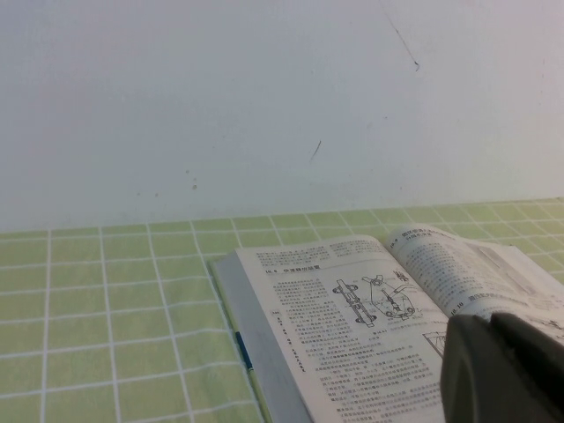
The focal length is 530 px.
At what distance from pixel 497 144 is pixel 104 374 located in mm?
607

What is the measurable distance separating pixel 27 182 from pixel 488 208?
1.978ft

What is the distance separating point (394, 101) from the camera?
25.53 inches

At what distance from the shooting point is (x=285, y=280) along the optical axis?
0.519m

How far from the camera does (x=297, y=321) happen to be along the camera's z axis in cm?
46.5

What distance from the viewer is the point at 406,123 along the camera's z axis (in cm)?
67.5

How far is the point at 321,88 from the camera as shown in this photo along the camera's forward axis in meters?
0.600

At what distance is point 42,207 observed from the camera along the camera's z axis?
0.551 metres

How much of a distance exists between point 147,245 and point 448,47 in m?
0.417

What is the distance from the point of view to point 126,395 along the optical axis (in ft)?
1.263

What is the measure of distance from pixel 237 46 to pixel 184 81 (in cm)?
6.4

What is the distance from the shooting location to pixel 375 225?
2.235 feet

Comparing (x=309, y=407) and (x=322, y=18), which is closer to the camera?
(x=309, y=407)

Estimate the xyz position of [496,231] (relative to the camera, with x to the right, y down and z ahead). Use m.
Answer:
(0.289, 0.017, 0.713)

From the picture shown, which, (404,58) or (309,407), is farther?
(404,58)

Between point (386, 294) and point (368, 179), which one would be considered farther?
point (368, 179)

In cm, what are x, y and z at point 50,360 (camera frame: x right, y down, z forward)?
(-17.3, 10.8, 40.5)

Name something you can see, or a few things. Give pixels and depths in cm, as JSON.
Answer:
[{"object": "book", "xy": [352, 326], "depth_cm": 46.4}]
